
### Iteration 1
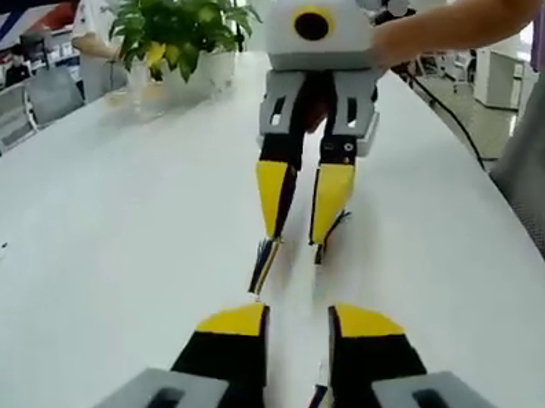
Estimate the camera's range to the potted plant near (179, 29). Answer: It's about 54.7 cm away.
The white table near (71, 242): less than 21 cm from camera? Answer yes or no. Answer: No.

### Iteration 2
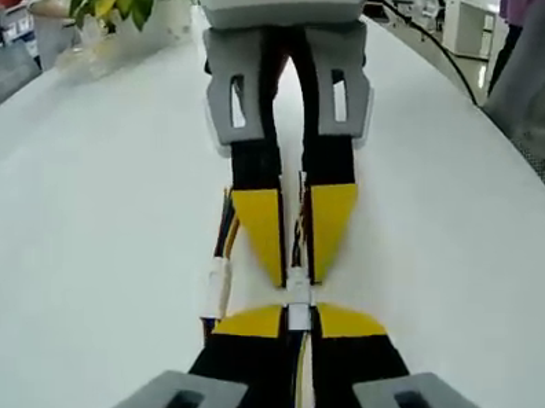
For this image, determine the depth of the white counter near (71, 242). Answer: I'd say 17.6 cm.
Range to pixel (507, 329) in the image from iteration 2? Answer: About 10.0 cm.

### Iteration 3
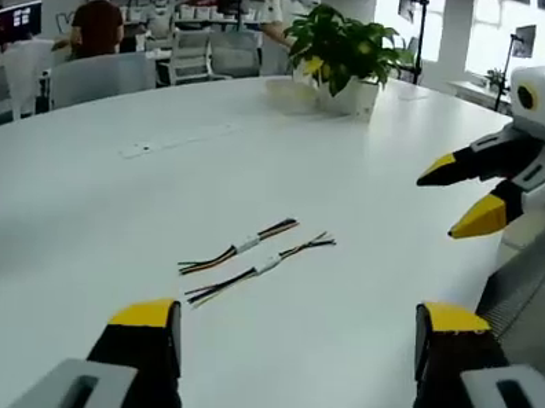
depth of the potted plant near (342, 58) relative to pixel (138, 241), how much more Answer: It's 38.2 cm deeper.
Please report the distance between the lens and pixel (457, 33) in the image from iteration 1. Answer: It's 23.6 cm away.
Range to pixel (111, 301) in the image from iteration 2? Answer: Roughly 14.2 cm from the viewpoint.
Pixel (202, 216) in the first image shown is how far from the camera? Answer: Roughly 28.8 cm.
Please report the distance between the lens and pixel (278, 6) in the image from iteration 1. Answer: Estimated at 16.2 cm.
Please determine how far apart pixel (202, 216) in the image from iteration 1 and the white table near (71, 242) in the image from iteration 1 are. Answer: I'd say 16.0 cm.
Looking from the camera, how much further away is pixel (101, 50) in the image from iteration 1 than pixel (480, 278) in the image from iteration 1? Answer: Pixel (101, 50) in the image from iteration 1 is farther by 86.1 cm.
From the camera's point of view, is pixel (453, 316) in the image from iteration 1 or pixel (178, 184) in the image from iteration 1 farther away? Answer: I'd go with pixel (178, 184) in the image from iteration 1.
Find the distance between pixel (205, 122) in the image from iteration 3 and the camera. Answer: 70.8 cm, roughly.
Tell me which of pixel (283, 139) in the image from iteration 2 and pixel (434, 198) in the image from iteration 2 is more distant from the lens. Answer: I think pixel (283, 139) in the image from iteration 2.
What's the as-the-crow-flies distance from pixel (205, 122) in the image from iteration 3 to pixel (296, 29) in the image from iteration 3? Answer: Roughly 39.3 cm in a straight line.
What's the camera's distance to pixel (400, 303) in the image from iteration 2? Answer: 12.6 cm.
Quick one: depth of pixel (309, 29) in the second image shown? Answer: Looks like 12.9 cm.
